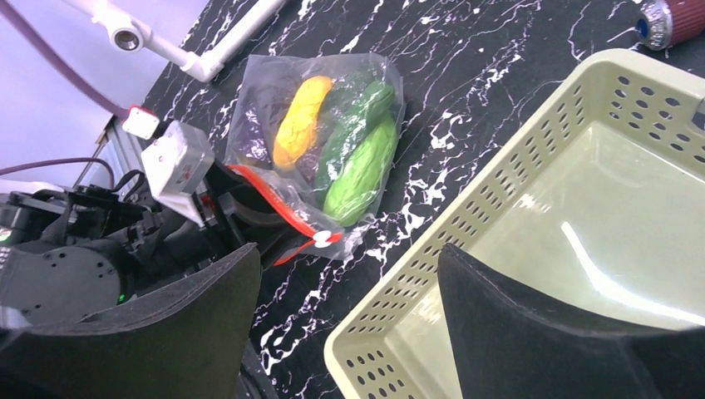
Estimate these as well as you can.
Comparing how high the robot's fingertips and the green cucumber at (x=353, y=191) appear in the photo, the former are lower.
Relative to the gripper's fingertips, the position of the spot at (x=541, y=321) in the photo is lower.
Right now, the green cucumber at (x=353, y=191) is 205 millimetres from the gripper tips.
